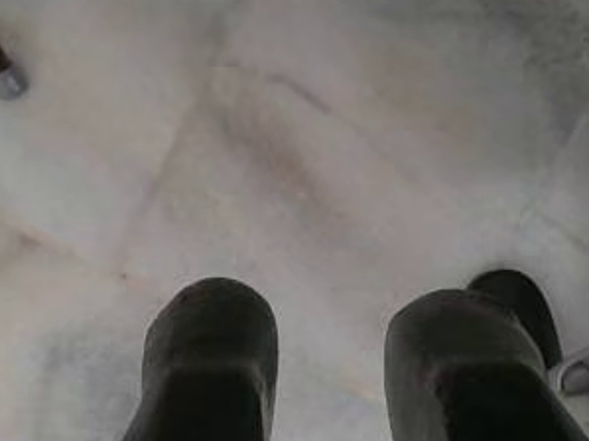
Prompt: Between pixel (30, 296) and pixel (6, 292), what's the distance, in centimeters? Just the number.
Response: 2.2

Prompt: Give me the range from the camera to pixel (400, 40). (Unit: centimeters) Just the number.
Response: 63.1

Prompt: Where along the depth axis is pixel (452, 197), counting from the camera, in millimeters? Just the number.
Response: 622

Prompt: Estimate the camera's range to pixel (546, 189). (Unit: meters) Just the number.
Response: 0.615

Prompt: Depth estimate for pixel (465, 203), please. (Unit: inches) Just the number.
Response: 24.4

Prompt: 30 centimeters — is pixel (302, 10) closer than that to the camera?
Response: no

